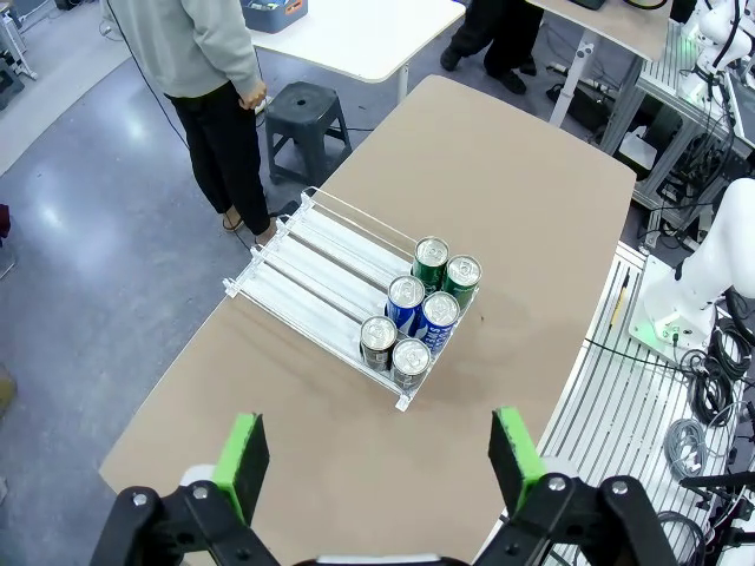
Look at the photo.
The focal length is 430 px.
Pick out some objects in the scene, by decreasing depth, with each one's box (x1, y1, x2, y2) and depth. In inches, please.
- gray plastic stool: [265, 81, 352, 186]; 64.1 in
- white wire rack: [224, 190, 445, 412]; 29.9 in
- green soda can: [412, 237, 448, 296]; 24.4 in
- green soda can: [442, 256, 481, 310]; 23.8 in
- blue soda can: [386, 276, 425, 336]; 23.2 in
- silver soda can: [360, 316, 398, 371]; 23.0 in
- blue soda can: [415, 291, 460, 355]; 22.8 in
- silver soda can: [392, 338, 431, 389]; 22.2 in

